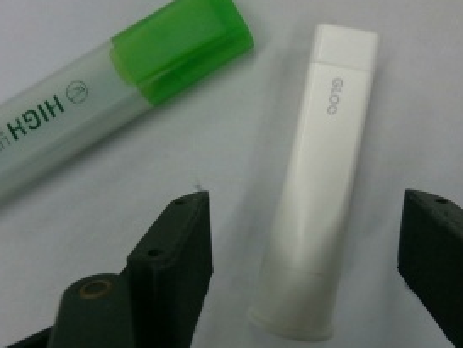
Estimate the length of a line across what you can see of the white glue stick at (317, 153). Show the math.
Actual size ≈ 9.1 cm
Edges: (288, 336), (338, 26)
Size in the image = √((338 − 288)² + (336 − 26)²) = 314 px
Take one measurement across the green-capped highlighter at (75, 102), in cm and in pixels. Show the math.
Actual size ≈ 2.4 cm
Edges: (57, 71), (97, 138)
Size in the image = √((97 − 57)² + (138 − 71)²) = 78 px
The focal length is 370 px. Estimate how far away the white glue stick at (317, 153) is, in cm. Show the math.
Distance = focal length × actual size / size in the image = 370 × 9.1 / 314 = 10.7 cm
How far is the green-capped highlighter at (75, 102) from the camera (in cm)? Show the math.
Distance = focal length × actual size / size in the image = 370 × 2.4 / 78 = 11.4 cm
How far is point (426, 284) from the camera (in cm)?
8.7
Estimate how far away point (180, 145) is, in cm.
12.7
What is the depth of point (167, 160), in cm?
12.7
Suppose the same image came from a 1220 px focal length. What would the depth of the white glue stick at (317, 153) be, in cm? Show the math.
Distance = focal length × actual size / size in the image = 1220 × 9.1 / 314 = 35.4 cm
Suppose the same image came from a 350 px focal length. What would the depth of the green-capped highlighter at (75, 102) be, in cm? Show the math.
Distance = focal length × actual size / size in the image = 350 × 2.4 / 78 = 10.8 cm
